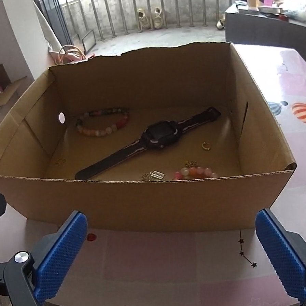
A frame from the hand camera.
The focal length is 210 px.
Checking the spot at pixel column 148, row 120 against the black watch at column 153, row 141, the farther from the camera turns out to be the spot at pixel column 148, row 120.
Of the spot at pixel column 23, row 110 and the open cardboard box at column 167, row 204, the one with the larger depth is the spot at pixel column 23, row 110.
Measured from the camera, the spot at pixel column 217, row 86 is 31 centimeters away.
The camera depth at the spot at pixel column 272, row 285 is 16 centimeters.
From where the picture was taken, the spot at pixel column 58, row 25 is about 124 centimeters away.
